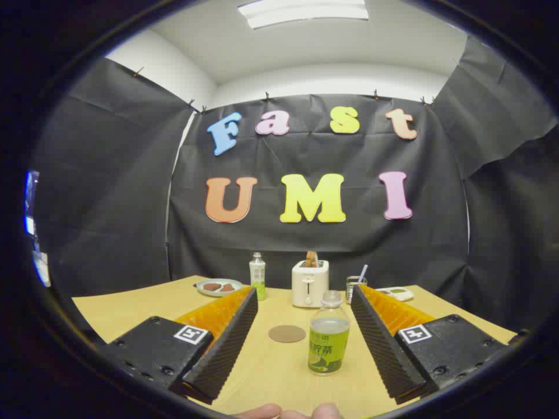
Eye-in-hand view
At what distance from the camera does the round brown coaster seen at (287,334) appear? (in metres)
Roughly 0.380 m.
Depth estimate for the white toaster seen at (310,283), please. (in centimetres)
Close to 57.0 cm.
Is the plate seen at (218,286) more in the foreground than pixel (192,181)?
Yes.
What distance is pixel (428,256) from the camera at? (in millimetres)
Somewhere near 675 mm.
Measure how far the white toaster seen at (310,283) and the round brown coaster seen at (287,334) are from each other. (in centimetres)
approx 22.8 cm
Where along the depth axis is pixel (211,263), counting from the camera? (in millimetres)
Close to 966 mm.
